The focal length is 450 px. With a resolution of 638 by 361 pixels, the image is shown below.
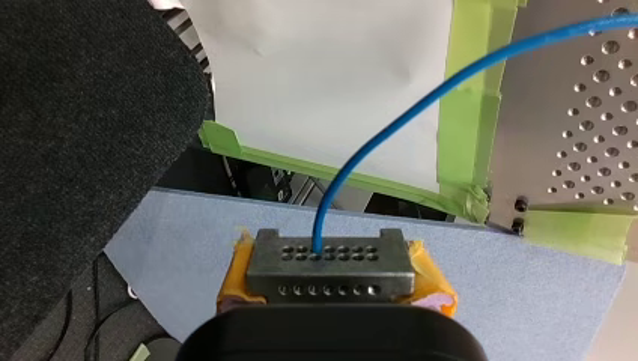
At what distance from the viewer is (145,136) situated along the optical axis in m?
0.439

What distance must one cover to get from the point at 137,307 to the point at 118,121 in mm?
458

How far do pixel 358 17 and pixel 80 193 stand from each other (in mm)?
279

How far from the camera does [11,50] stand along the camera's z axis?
0.361 m

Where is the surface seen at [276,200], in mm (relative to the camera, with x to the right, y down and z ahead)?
(-100, 17, 1011)

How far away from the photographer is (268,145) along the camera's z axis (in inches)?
20.12

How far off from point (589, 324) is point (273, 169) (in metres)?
0.662

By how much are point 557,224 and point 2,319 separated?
46.0cm

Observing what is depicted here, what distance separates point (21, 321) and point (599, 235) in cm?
47.8

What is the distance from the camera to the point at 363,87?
38.0cm

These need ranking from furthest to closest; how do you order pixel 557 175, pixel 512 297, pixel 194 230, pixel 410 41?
pixel 194 230 → pixel 512 297 → pixel 557 175 → pixel 410 41

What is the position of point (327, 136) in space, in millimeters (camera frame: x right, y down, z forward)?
(6, -57, 449)

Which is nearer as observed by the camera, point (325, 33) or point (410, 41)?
point (410, 41)

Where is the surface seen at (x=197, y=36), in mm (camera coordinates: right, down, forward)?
(-127, -161, 468)

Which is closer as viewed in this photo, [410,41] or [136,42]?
[410,41]

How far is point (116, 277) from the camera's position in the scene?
0.721 m

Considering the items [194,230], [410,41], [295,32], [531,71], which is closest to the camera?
[531,71]

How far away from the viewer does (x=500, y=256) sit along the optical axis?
449mm

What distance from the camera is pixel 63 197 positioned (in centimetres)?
38.9

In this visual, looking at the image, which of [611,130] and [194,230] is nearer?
[611,130]

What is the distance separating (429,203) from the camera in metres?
0.457

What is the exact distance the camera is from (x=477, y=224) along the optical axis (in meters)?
0.440

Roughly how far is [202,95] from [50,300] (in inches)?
9.53
